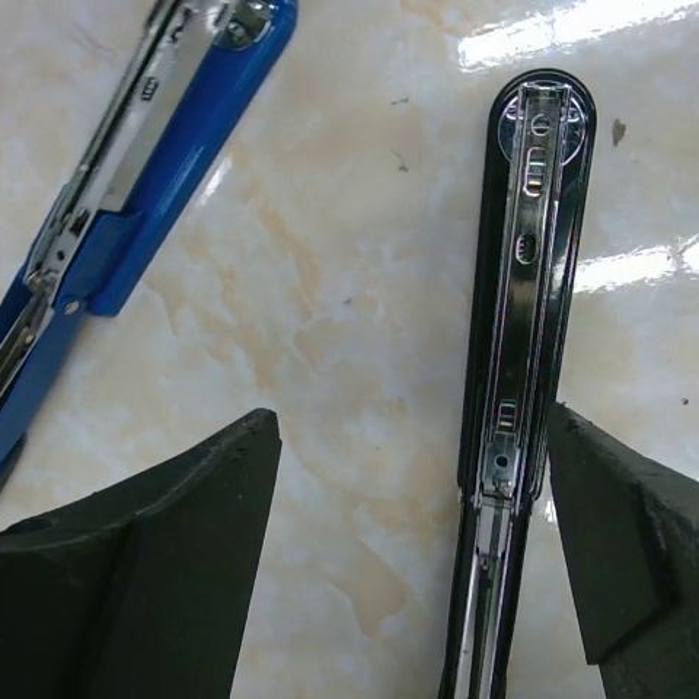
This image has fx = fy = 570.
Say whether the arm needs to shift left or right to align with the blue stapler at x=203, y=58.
Left.
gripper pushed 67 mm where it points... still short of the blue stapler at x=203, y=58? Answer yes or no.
Yes.
